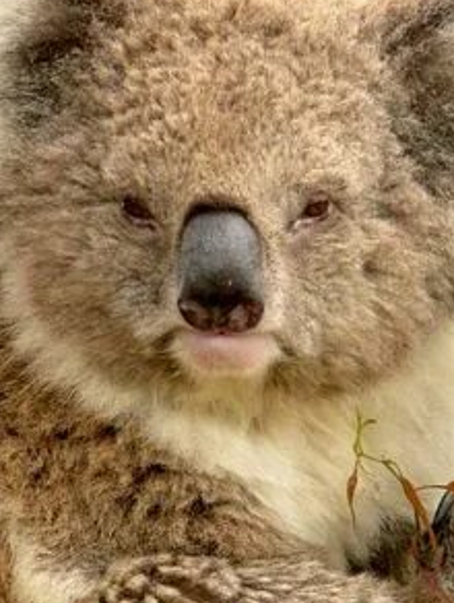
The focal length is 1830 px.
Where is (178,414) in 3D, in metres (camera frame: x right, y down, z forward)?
(-0.06, 0.14, 2.30)

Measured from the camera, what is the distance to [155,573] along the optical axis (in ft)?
7.40

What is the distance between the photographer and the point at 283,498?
92.3 inches

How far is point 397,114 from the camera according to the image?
2.34 m

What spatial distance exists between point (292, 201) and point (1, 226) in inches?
16.2

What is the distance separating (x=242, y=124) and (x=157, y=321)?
26 centimetres

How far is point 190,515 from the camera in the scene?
2313 millimetres

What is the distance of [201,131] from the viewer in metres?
2.22

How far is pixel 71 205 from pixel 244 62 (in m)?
0.28

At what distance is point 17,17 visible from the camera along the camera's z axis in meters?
2.40

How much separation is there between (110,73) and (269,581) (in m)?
0.67

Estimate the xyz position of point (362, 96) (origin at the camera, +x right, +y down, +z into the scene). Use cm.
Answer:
(17, -25, 231)

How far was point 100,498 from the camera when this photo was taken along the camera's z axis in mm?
2290

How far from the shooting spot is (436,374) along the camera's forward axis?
2445mm

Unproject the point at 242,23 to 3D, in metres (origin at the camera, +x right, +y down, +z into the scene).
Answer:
(0.02, -0.35, 2.33)

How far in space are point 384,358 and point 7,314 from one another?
49 cm

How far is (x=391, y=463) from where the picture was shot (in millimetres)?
2312

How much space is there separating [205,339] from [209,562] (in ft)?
0.99
